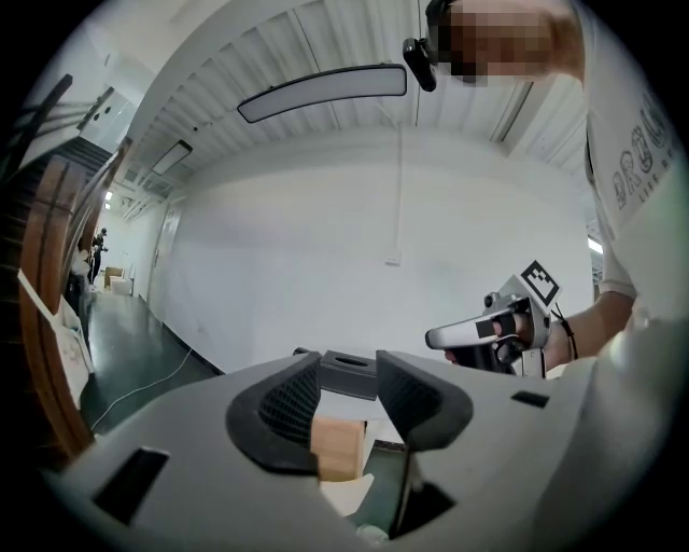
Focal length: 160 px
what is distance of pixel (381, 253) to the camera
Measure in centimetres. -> Close to 101.4 cm.
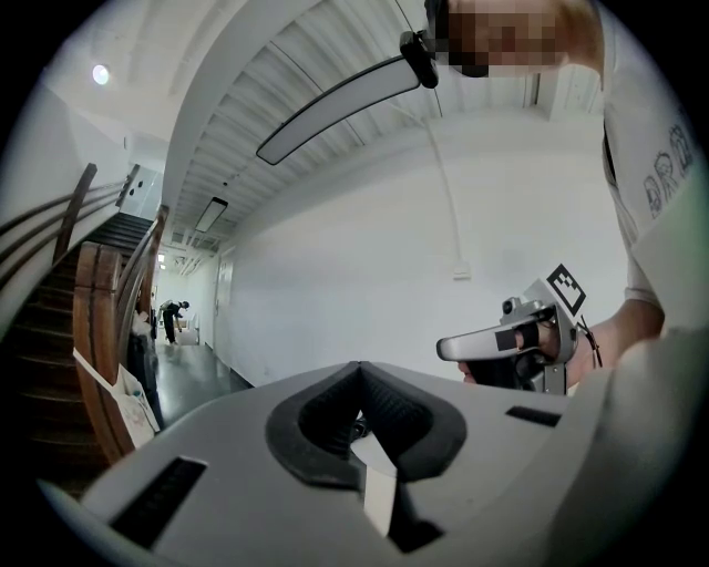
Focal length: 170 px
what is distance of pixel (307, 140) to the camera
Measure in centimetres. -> Close to 90.3 cm.
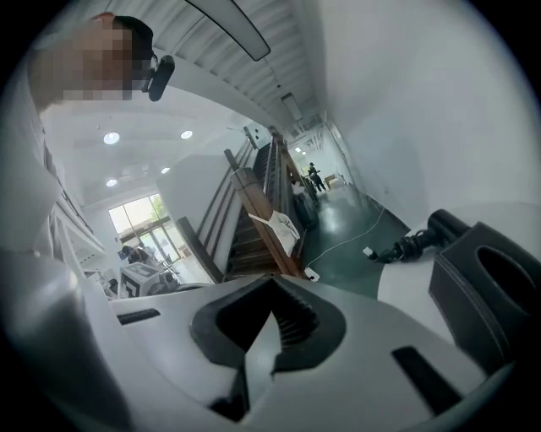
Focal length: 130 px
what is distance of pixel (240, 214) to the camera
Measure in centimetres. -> Close to 287.5 cm.
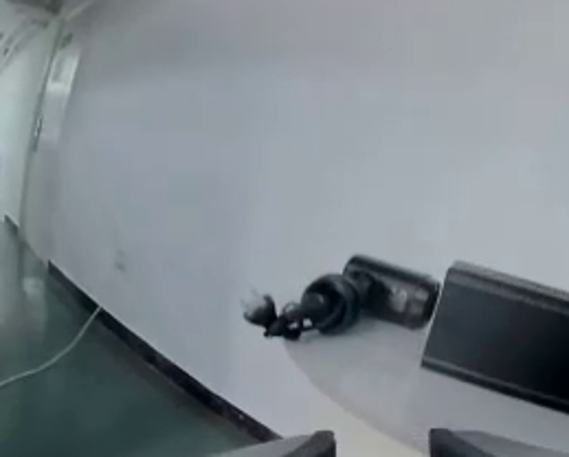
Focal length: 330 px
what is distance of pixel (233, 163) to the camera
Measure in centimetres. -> Close to 120.0 cm.
